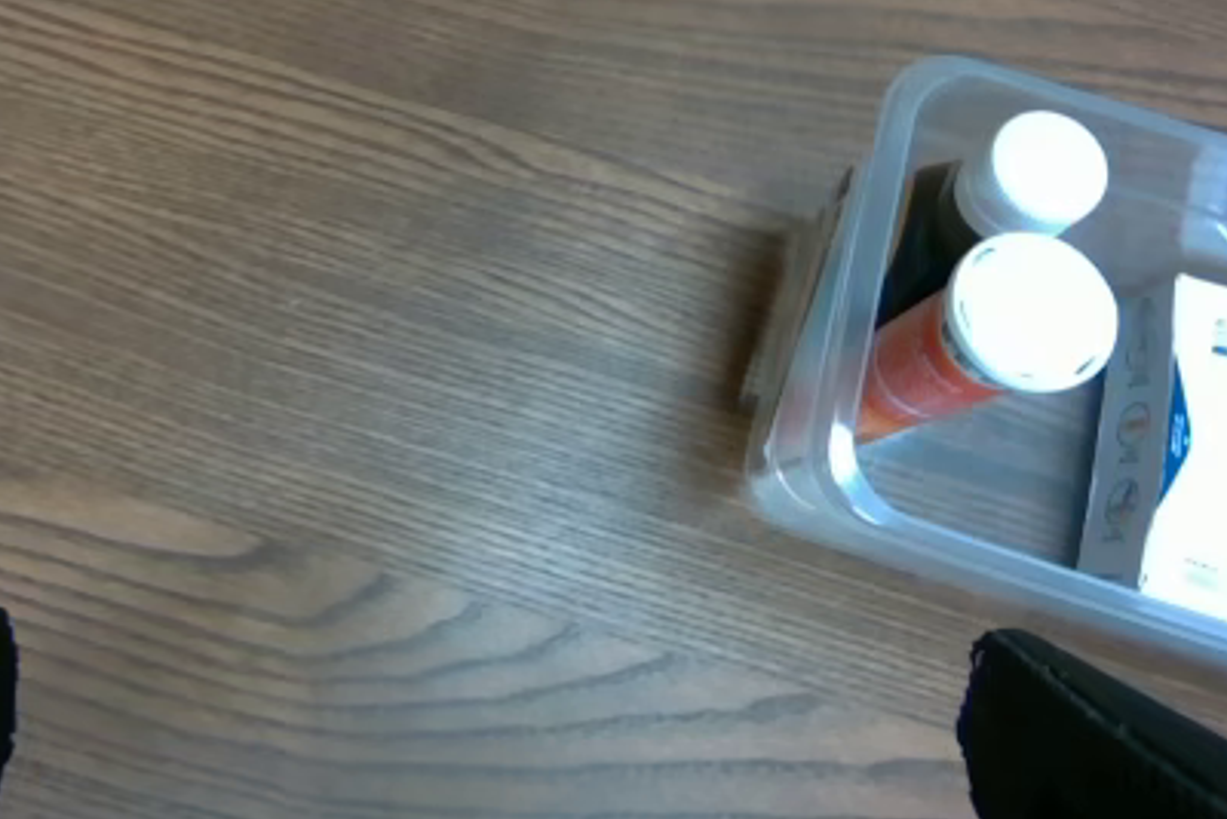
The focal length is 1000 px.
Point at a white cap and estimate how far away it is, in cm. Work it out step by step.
Location: (1029, 185)
Edge pixels: (982, 232), (1084, 130)
Size in pixels = sqrt((1084 - 982)^2 + (232 - 130)^2) = 144 px
True size: about 3.4 cm
Distance from the camera = focal length * true size / size in pixels = 1000 * 3.4 / 144 = 23.6 cm
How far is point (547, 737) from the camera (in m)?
0.308
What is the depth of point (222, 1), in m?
0.365
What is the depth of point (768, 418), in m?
0.301
